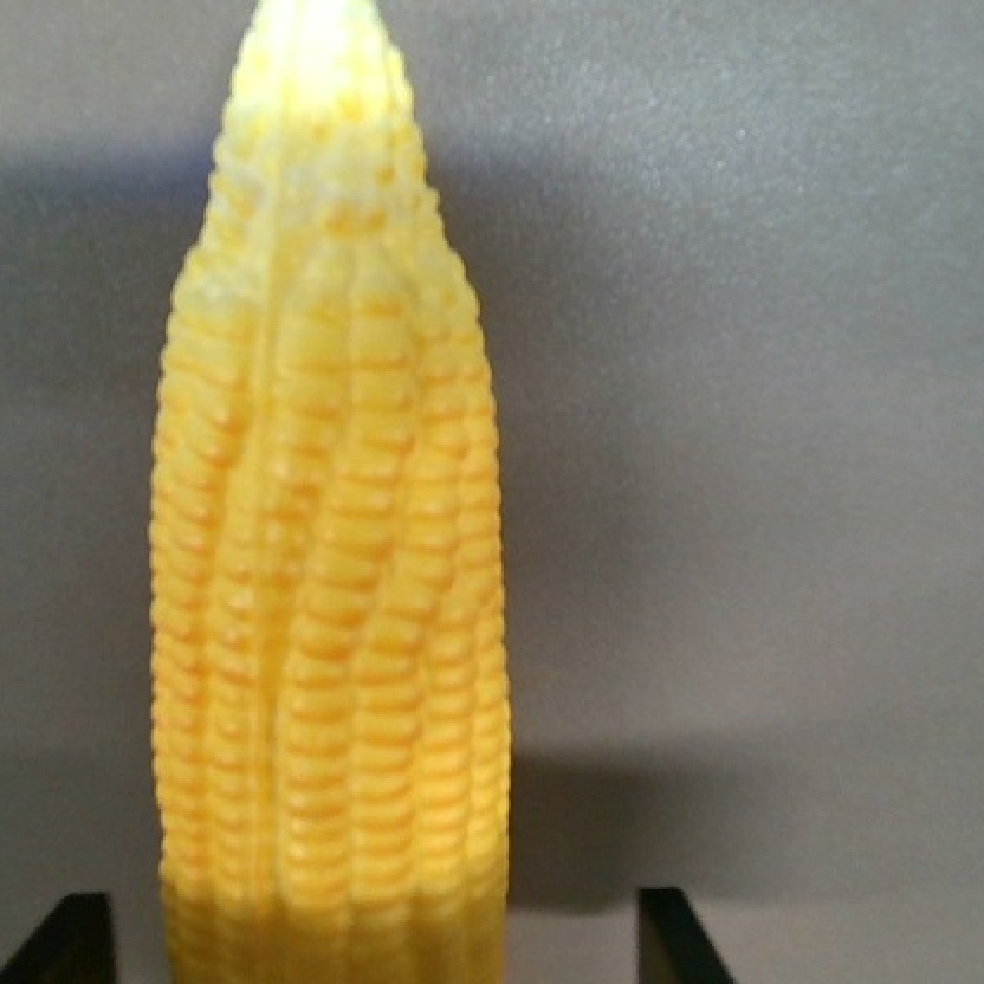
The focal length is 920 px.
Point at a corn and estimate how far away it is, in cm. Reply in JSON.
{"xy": [332, 637], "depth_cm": 10.8}
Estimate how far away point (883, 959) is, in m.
0.167
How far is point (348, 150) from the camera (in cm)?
10.2
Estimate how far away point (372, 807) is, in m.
0.114
